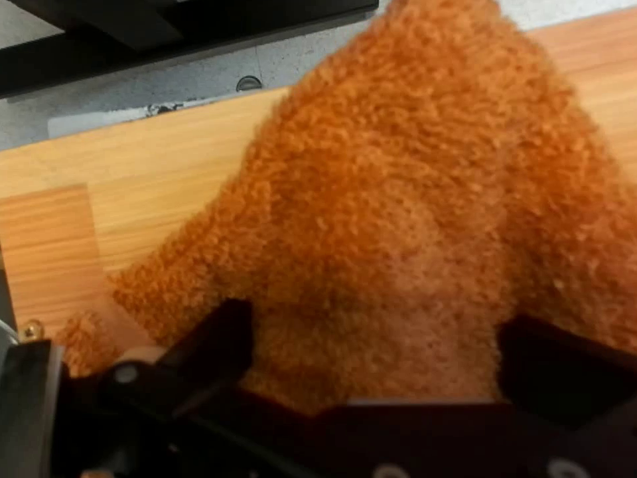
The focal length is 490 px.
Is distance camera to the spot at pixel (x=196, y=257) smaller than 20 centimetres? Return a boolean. true
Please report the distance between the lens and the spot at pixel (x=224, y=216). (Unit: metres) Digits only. 0.141
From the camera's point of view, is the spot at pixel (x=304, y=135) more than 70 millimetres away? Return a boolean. true
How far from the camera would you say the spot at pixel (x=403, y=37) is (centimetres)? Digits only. 13.2
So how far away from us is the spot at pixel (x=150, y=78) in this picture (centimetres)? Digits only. 73.4
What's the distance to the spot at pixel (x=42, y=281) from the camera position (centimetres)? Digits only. 16.0
